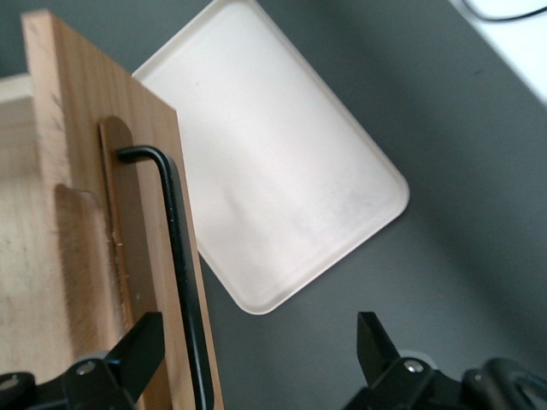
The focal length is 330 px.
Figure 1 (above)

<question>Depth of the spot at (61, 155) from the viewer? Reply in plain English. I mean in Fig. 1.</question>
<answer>Maybe 13.8 centimetres.</answer>
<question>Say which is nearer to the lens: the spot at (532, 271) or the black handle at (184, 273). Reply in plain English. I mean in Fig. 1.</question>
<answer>That would be the black handle at (184, 273).</answer>
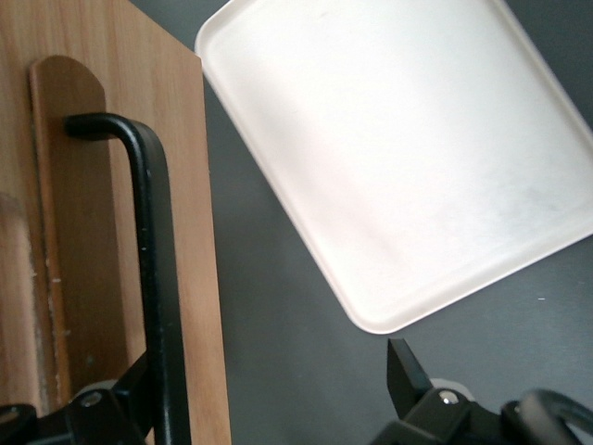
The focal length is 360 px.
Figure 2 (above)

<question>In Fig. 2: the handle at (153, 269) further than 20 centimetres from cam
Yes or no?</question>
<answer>no</answer>
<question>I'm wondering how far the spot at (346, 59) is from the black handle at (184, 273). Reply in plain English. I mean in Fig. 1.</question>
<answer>It comes to 38.8 centimetres.</answer>
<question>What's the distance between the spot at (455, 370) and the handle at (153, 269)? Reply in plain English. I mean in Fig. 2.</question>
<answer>Roughly 34.7 centimetres in a straight line.</answer>
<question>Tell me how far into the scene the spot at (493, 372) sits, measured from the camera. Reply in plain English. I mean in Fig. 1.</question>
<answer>I'd say 8.9 centimetres.</answer>
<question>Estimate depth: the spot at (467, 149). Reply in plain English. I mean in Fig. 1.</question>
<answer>The depth is 41.7 centimetres.</answer>
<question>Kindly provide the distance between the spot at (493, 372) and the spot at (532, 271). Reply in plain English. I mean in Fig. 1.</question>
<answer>The distance is about 40.5 centimetres.</answer>
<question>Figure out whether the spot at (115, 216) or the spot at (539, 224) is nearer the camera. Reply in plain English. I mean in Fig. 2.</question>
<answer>The spot at (115, 216).</answer>
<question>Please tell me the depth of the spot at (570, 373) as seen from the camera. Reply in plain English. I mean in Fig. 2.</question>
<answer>The camera is 33.6 centimetres from the spot at (570, 373).</answer>
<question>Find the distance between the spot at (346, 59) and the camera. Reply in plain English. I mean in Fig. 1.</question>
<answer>Maybe 44.4 centimetres.</answer>
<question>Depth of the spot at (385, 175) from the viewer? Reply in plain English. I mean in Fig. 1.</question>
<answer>43.3 centimetres, roughly.</answer>
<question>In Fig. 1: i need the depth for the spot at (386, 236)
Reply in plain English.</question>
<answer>The spot at (386, 236) sits about 43.1 centimetres away.</answer>
